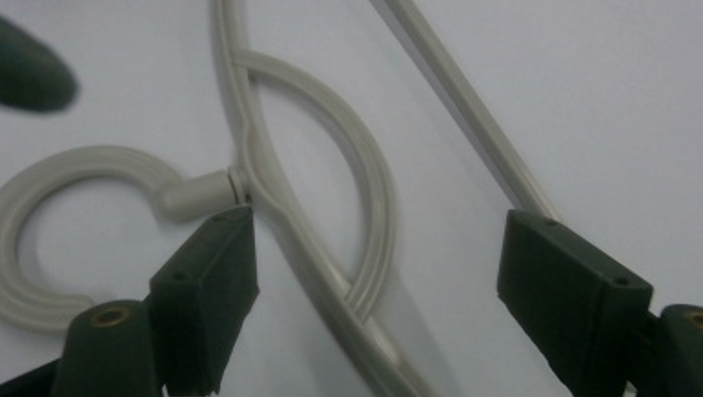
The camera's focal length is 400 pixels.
[INFO] estimated 3D distance, the surface at [232, 275] to the surface at [250, 386]: 2.2 inches
[INFO] nearest pick (the surface at [643, 203], the surface at [572, 379]): the surface at [572, 379]
[INFO] depth at the surface at [13, 232]: 4.8 inches
[INFO] 3D distance between the surface at [643, 203] and the surface at [13, 232]: 9.6 inches
[INFO] the surface at [250, 386] camera range: 4.7 inches
